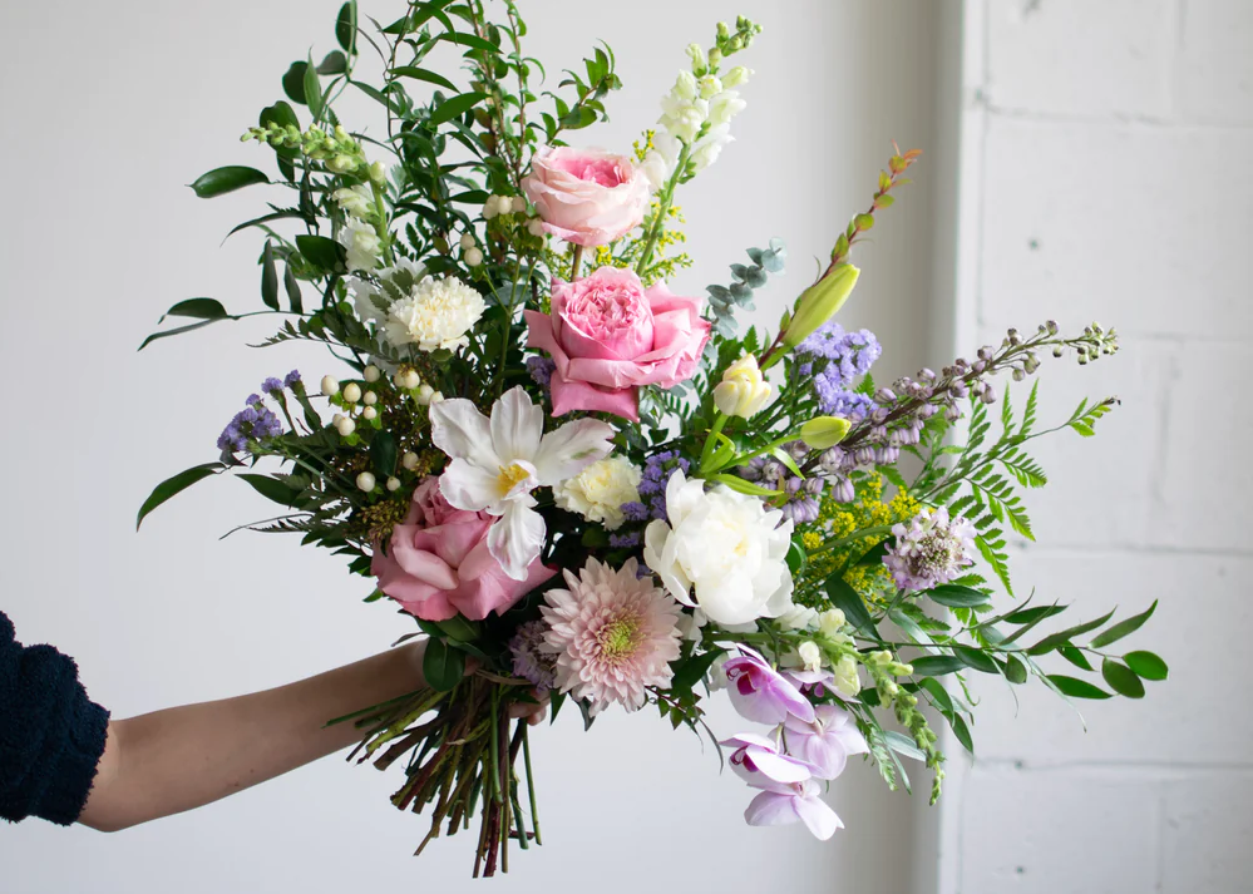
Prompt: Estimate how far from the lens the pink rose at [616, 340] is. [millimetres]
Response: 709

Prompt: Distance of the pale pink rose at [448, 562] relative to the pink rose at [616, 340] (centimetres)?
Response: 15

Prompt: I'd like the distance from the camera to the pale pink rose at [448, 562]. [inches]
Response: 29

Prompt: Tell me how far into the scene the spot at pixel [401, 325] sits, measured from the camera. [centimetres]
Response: 73

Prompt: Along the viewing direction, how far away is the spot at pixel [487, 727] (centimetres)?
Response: 85

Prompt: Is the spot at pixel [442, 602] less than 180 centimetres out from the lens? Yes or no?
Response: Yes

